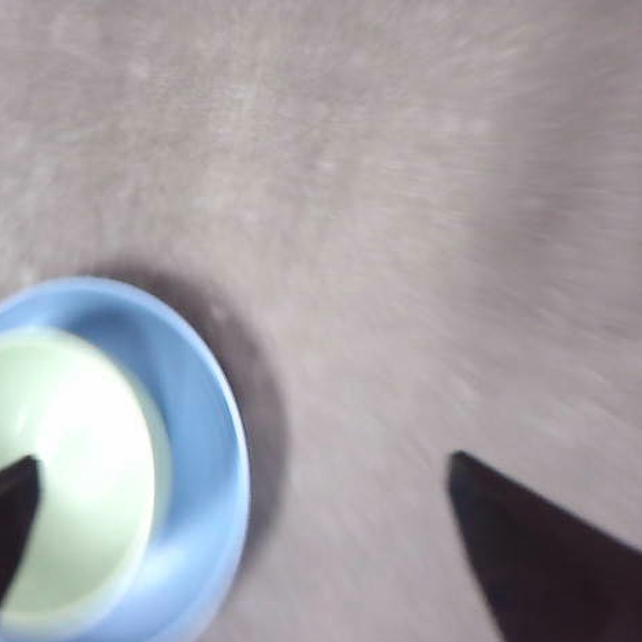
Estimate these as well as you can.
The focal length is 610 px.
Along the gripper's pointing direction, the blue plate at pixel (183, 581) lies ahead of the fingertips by 13.2cm.
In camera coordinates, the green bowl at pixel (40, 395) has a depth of 32.6cm.
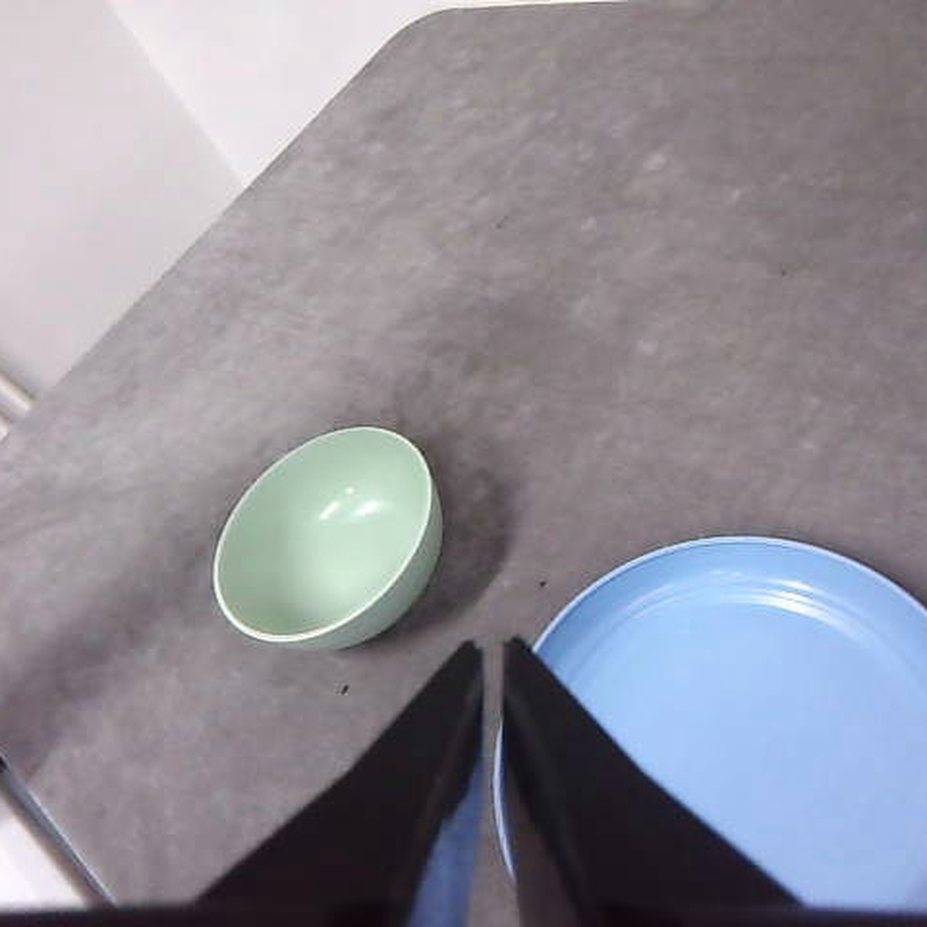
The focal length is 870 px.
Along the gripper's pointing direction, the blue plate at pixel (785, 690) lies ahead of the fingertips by 21.7cm.
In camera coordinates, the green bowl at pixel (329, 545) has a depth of 54.8cm.
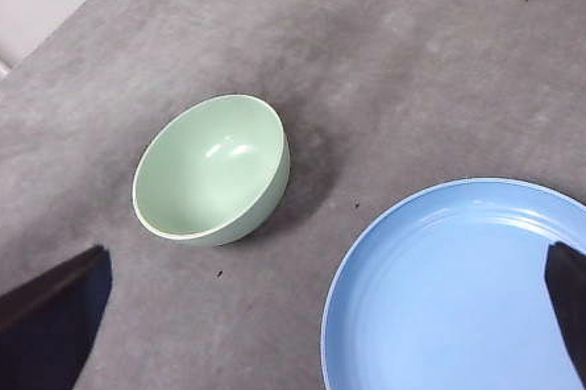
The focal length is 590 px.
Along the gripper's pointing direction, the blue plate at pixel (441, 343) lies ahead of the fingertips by 19.7cm.
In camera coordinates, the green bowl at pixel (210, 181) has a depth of 54.3cm.
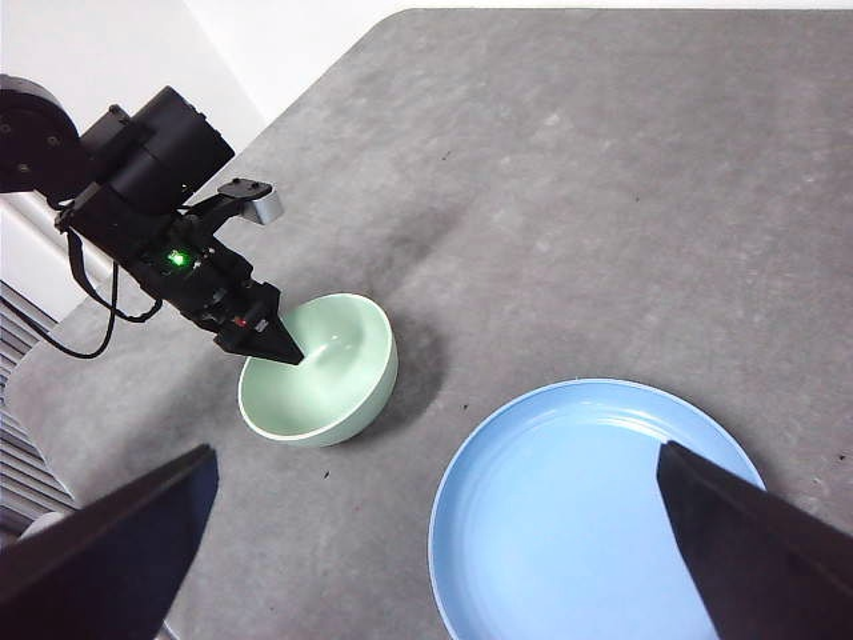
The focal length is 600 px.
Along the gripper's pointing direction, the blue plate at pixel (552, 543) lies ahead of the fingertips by 19.6cm.
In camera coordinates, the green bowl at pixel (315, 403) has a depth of 52.1cm.
